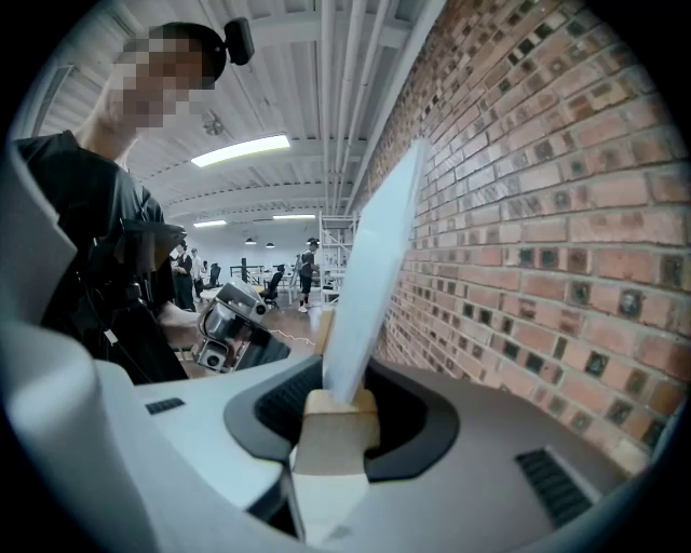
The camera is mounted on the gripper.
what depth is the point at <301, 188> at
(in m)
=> ~3.463 m.
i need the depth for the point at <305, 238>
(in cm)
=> ~440.0 cm.
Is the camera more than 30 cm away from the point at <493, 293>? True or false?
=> True.
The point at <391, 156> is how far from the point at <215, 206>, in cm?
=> ~434.6 cm.
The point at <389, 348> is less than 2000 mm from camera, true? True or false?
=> True.
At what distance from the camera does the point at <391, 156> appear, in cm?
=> ~106.0 cm.
